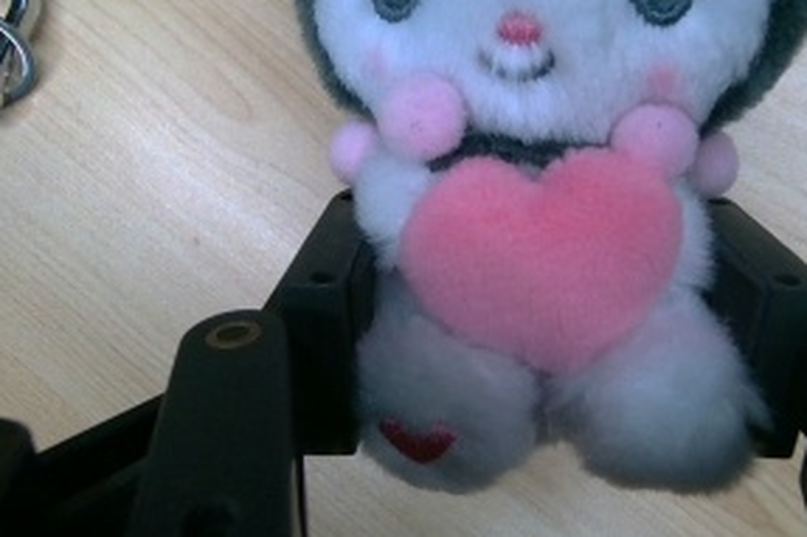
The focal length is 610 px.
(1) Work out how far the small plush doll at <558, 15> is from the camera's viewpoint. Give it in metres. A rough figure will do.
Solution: 0.06 metres
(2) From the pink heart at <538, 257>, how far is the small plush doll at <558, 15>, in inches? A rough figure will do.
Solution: 1 inch
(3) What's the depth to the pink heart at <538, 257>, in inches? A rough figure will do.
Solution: 2 inches
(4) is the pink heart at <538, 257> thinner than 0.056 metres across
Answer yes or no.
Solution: Yes
